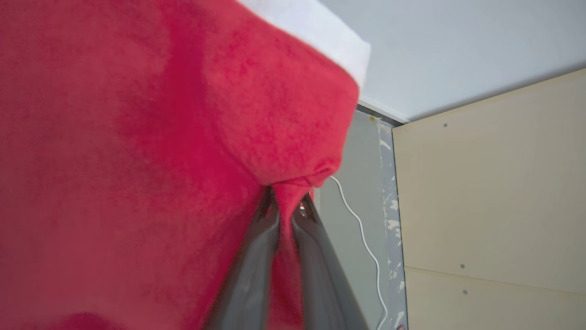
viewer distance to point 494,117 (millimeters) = 632
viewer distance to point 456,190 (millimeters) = 731
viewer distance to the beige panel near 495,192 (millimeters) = 648
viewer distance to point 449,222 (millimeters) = 741
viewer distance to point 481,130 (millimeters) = 659
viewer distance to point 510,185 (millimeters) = 622
